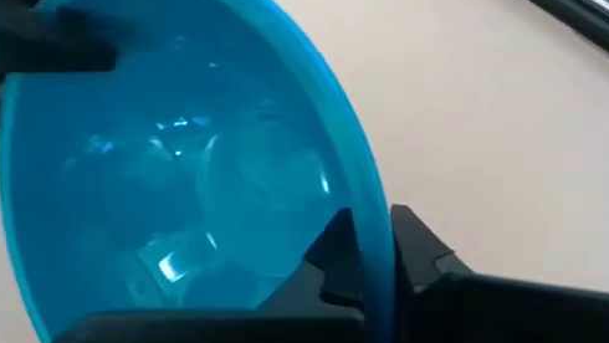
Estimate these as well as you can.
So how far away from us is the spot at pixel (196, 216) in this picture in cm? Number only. 17.2
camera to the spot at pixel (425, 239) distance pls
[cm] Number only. 8.1
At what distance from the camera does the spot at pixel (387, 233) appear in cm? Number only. 8.0
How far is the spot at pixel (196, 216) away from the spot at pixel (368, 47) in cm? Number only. 32.3
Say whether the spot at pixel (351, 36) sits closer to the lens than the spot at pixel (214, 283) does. no
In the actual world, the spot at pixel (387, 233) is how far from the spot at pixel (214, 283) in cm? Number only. 10.7
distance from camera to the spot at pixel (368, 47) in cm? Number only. 43.2
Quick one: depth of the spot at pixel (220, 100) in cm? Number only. 15.4
